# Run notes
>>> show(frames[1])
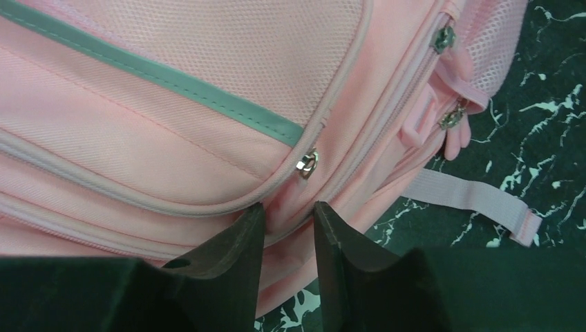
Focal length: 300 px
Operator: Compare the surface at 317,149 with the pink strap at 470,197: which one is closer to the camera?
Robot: The surface at 317,149
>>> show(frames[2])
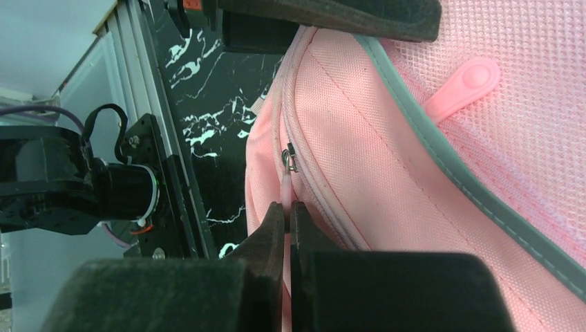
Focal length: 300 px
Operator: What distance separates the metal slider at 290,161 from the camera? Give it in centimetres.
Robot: Around 13.1 cm
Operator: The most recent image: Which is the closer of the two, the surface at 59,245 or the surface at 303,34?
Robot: The surface at 303,34
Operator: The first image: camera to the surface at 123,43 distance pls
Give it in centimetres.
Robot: Around 11.7 cm
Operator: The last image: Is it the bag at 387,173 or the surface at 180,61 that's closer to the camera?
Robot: The bag at 387,173
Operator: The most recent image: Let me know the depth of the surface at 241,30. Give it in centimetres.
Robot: Around 16.3 cm
